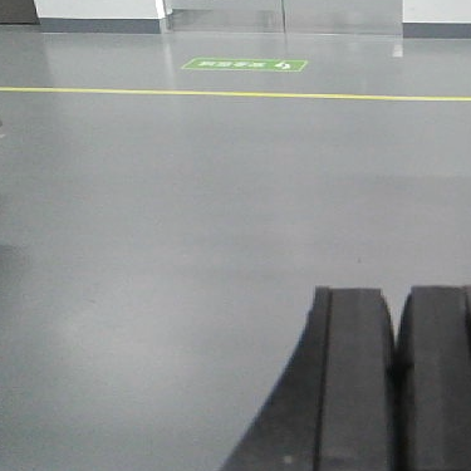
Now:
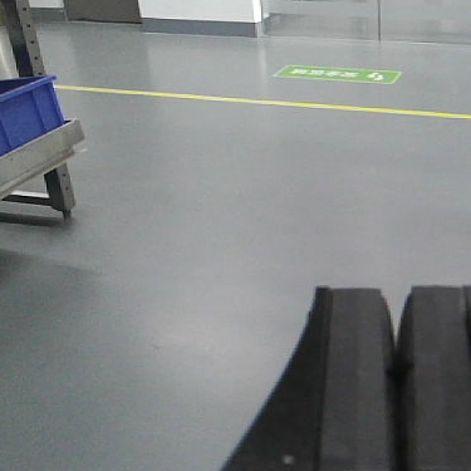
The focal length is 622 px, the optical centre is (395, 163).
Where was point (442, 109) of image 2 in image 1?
[347, 92]
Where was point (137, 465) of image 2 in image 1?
[80, 393]
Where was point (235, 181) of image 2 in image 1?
[150, 163]
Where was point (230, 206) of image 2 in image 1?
[147, 185]
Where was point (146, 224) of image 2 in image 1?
[65, 205]
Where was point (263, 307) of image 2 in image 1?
[186, 264]
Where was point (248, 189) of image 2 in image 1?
[163, 169]
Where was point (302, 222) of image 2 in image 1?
[218, 194]
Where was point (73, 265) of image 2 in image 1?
out of view
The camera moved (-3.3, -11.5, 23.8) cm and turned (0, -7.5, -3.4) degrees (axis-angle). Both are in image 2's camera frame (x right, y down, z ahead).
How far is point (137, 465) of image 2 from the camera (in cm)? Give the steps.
Same point in image 1: (80, 393)
Lens distortion: small
Without the rotation = (80, 393) rotated by (0, 7.5, 3.4) degrees = (164, 365)
Parallax in y = 365 − 465 = -100 px
Pixels from centre = 365 − 163 = 202 px
Depth = (focal length × move down − pixels from centre × move ahead) ÷ parallax = (622 × (-11.5) − 202 × 23.8) ÷ (-100) = (-7153 − 4807.6) ÷ (-100) = -11960.6 ÷ (-100) = 119.6 cm
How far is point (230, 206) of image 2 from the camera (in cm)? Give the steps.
Same point in image 1: (147, 185)
Lens distortion: small
Without the rotation = (147, 185) rotated by (0, 7.5, 3.4) degrees = (236, 172)
Parallax in y = 172 − 206 = -34 px
Pixels from centre = 172 − 163 = 9 px
Depth = (focal length × move down − pixels from centre × move ahead) ÷ parallax = (622 × (-11.5) − 9 × 23.8) ÷ (-34) = (-7153 − 214.2) ÷ (-34) = -7367.2 ÷ (-34) = 216.7 cm
